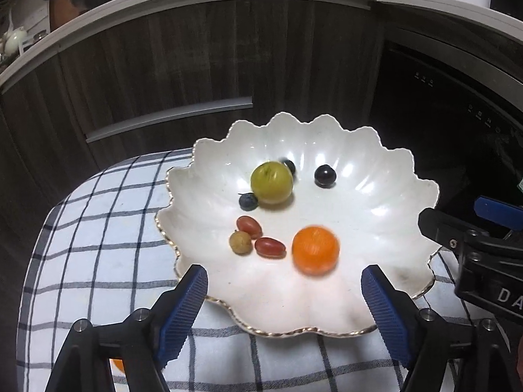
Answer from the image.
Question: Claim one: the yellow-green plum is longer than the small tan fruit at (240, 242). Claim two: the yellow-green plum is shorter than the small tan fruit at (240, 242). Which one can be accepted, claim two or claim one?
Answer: claim one

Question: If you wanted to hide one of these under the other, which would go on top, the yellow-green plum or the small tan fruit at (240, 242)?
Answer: the yellow-green plum

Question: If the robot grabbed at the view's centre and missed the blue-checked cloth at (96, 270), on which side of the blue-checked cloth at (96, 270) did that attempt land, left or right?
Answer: right

